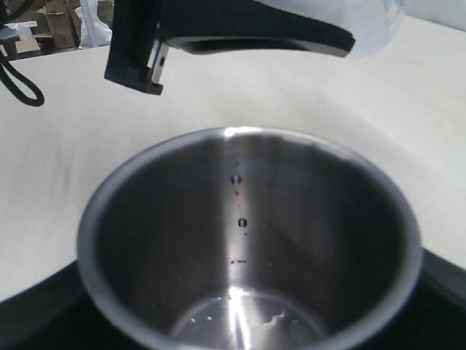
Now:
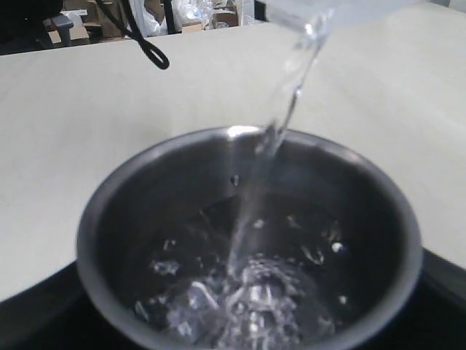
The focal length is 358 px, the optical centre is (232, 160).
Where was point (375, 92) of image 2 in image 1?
[316, 94]
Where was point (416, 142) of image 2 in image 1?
[353, 140]
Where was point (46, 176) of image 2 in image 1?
out of view
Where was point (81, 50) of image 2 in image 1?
[22, 64]
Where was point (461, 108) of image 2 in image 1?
[395, 104]
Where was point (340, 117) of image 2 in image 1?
[283, 119]
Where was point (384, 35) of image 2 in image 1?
hidden
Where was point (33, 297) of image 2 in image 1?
on the gripper
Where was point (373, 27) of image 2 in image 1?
hidden
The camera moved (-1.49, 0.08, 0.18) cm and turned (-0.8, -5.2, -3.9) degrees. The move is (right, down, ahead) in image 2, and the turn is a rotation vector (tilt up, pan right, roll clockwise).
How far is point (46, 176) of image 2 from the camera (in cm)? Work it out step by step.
Match in image 1: out of view, so can't triangulate
Estimated depth ≈ 24.0 cm
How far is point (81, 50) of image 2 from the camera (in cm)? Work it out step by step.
Match in image 1: (22, 64)
Lens distortion: small
With the camera's turn undone = (22, 64) rotated by (0.8, 5.2, 3.9) degrees = (70, 51)
Shift in x = 70 - 81 = -11 px
Pixels from centre = 70 - 232 = -162 px
Depth = (focal length * move right - pixels from centre * move ahead) / shift = (358 * (-1.49) - (-162) * 0.18) / (-11) = (-533.42 - (-29.16)) / (-11) = -504.26 / (-11) = 45.8 cm
